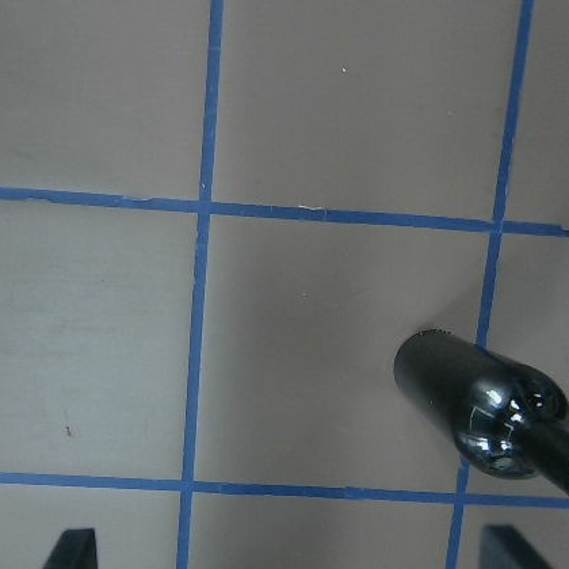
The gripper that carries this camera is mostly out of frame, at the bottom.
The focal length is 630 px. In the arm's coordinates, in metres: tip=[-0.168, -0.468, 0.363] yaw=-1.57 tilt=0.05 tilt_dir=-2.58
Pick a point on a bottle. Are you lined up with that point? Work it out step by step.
Bottle: pixel (504, 412)
Where the gripper would land: (239, 321)
Gap right in the picture ≈ 0.148 m
Gap up in the picture ≈ -0.028 m
Picture right, in the arm's axes = (cos(yaw), sin(yaw)) = (cos(-1.57), sin(-1.57)) = (0.001, -1.000)
Picture up, in the arm's axes = (-sin(yaw), cos(yaw)) = (1.000, 0.001)
Move = gap right × picture right + gap up × picture up = 0.148 × (0.001, -1.000) + (-0.028) × (1.000, 0.001) = (-0.028, -0.148) m
Goal = tip + move = (-0.168, -0.468) + (-0.028, -0.148) = (-0.196, -0.616) m
Distance to move = √((-0.028)² + (-0.148)²) = 0.151 m
Lined up (within 0.02 m)? 0.151 ≥ 0.02, so no
